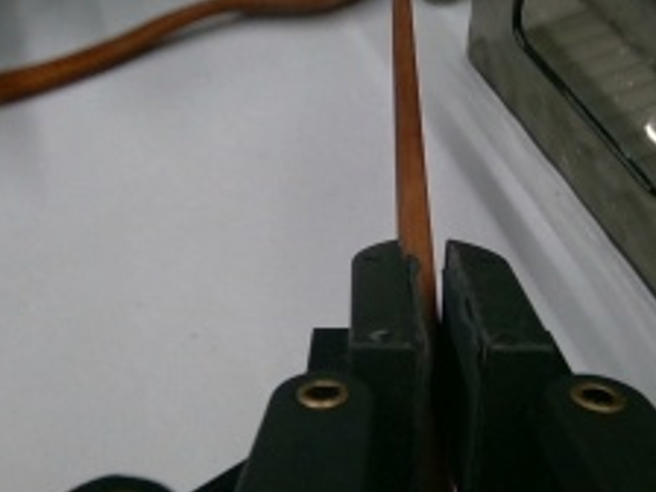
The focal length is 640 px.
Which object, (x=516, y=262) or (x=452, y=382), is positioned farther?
(x=516, y=262)

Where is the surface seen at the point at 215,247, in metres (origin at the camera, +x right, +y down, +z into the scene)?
(-0.036, 0.000, 0.210)

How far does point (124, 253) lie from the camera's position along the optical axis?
21.2 cm

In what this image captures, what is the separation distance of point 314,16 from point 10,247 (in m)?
0.152

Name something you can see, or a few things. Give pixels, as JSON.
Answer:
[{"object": "thin reddish-brown wooden chopstick", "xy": [408, 115]}]

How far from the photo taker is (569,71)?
9.41 inches

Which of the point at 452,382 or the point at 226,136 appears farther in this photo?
the point at 226,136

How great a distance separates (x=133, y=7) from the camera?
0.945ft

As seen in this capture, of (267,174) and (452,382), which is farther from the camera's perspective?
(267,174)

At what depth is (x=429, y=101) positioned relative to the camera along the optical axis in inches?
9.38

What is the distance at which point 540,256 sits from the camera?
19.6 cm

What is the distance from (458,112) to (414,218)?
5.43 inches

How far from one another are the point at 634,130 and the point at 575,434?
189mm

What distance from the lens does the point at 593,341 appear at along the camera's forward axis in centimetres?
17.9

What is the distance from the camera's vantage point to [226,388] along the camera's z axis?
0.182 metres

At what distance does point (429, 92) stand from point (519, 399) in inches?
7.35

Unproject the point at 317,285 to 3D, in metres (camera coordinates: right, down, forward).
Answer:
(-0.003, 0.012, 0.198)

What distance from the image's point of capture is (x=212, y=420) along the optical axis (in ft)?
0.580
